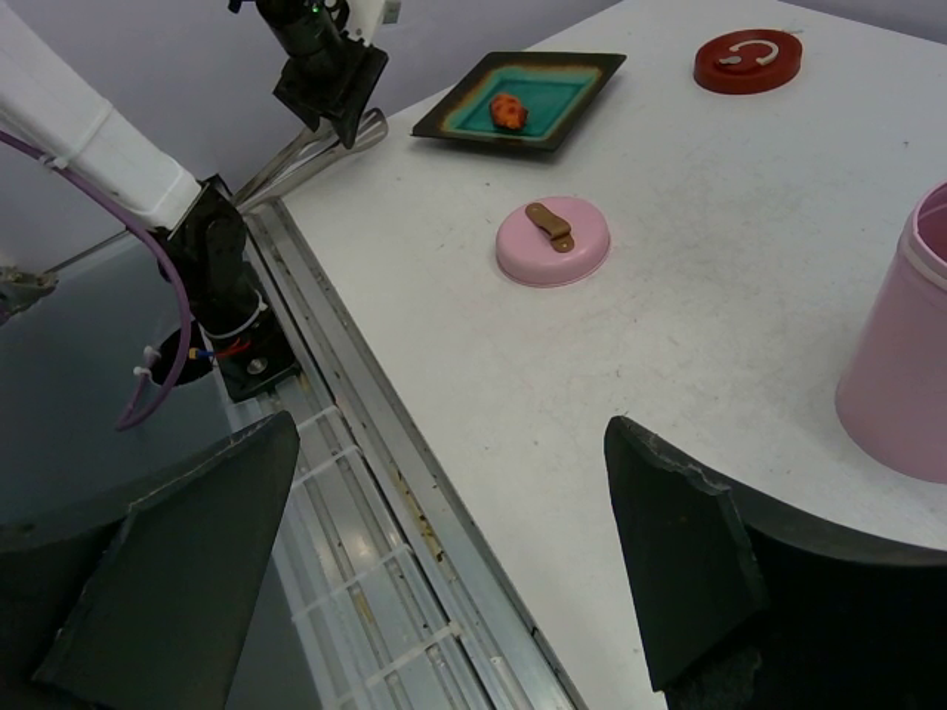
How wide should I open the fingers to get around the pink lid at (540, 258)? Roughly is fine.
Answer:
around 107 mm
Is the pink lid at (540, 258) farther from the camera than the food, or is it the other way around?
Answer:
the food
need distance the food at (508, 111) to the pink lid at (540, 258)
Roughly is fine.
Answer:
around 269 mm
